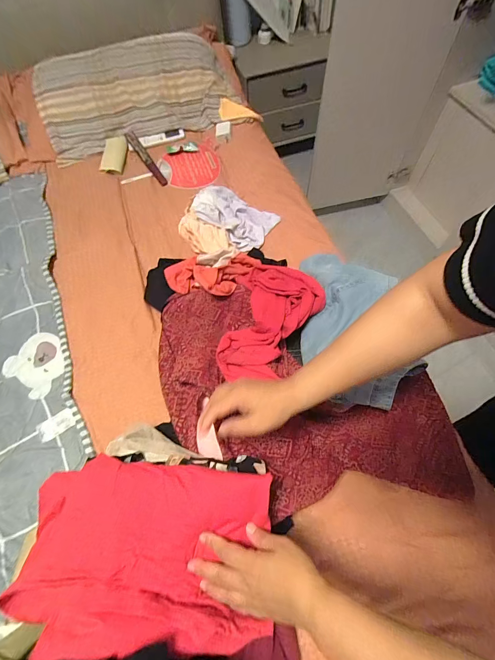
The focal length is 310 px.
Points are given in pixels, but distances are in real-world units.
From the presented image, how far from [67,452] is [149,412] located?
6.81 inches

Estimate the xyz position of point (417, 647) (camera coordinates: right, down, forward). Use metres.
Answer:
(0.139, 0.260, 0.253)

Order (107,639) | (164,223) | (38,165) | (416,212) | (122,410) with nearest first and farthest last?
(107,639)
(122,410)
(164,223)
(38,165)
(416,212)

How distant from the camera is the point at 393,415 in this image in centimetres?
59.0

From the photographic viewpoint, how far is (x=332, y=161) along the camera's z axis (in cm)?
141.7

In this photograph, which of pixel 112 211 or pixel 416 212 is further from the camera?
pixel 416 212

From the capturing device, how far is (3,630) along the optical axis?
42.4 centimetres

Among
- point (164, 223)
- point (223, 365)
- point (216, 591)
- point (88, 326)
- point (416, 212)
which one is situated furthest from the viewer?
point (416, 212)

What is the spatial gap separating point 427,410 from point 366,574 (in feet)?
1.003

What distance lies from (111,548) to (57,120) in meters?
1.322

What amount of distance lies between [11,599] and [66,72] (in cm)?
156.4

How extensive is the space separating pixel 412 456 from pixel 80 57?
169.2 cm

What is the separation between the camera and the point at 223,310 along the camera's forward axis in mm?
631

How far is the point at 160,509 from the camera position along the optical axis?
0.393m

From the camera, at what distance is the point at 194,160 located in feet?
3.467

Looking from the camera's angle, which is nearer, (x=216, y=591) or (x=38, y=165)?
(x=216, y=591)

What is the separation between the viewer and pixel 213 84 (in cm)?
115.8

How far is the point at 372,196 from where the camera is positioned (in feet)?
5.042

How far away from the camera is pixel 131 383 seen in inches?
27.41

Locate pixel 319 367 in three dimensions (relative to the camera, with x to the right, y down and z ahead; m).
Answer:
(0.087, 0.045, 0.372)

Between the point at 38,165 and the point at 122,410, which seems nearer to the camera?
the point at 122,410

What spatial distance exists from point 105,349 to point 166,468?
408 millimetres

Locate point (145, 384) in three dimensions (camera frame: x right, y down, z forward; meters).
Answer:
(-0.228, 0.122, 0.695)
